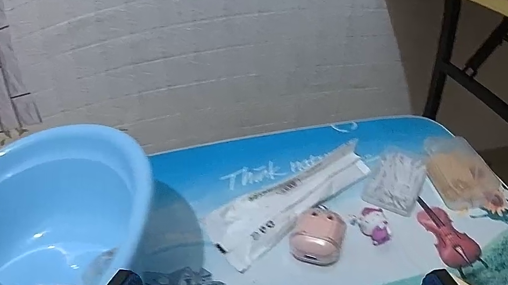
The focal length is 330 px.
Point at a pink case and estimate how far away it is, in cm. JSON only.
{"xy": [320, 230], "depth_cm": 25.4}
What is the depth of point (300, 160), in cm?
37.2
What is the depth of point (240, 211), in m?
0.275
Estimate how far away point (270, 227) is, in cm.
27.4
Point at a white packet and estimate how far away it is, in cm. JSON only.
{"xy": [248, 225], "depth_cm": 27.0}
